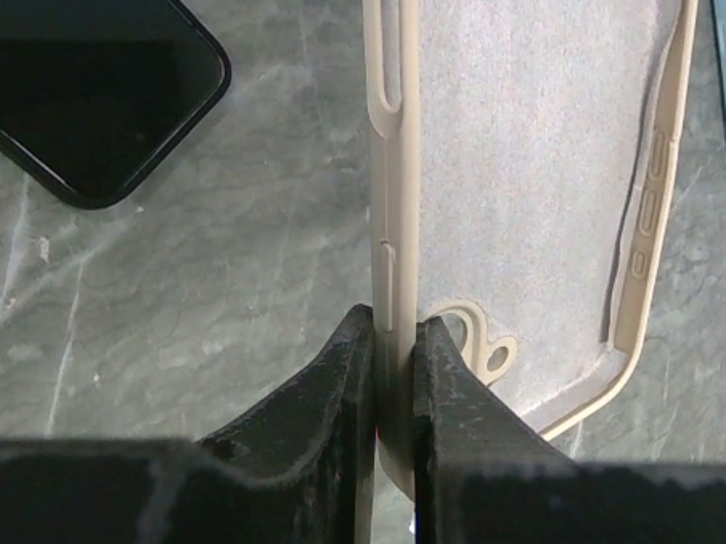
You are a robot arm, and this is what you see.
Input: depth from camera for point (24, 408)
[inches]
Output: 8.9 inches
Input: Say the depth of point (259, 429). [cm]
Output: 8.6 centimeters
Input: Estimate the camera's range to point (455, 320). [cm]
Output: 13.9 centimeters
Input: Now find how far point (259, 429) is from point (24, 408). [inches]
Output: 6.6 inches
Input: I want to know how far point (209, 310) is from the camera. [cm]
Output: 25.7 centimeters
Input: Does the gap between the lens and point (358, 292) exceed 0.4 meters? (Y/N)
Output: N
